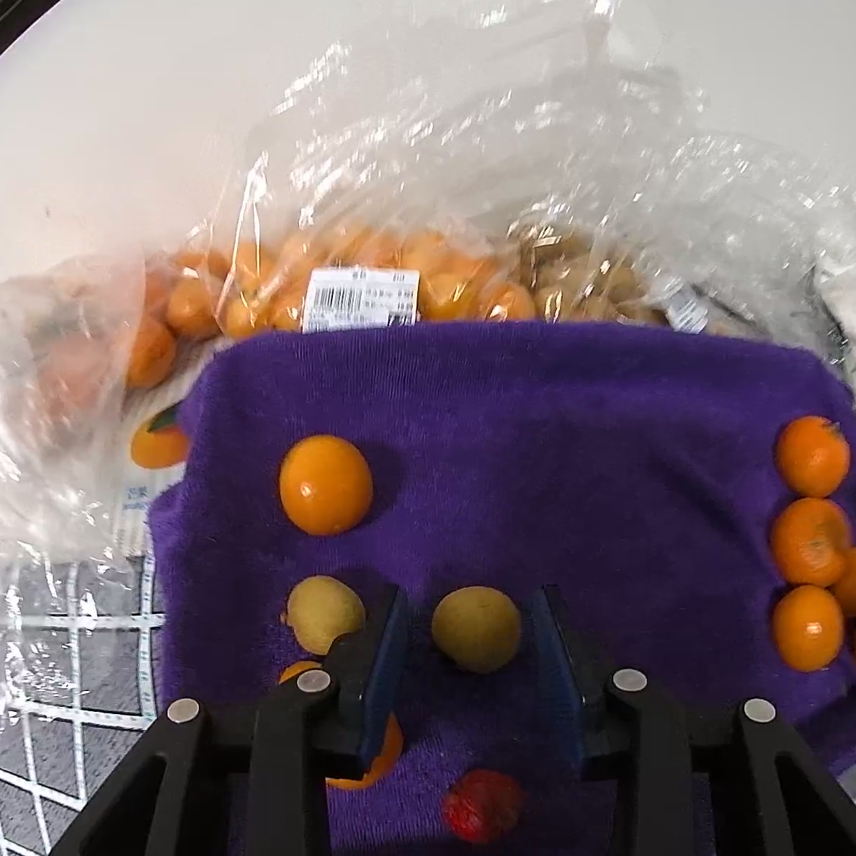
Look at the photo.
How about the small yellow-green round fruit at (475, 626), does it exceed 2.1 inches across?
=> No
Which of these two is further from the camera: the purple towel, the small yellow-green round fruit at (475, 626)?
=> The purple towel
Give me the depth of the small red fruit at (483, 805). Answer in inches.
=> 4.0 inches
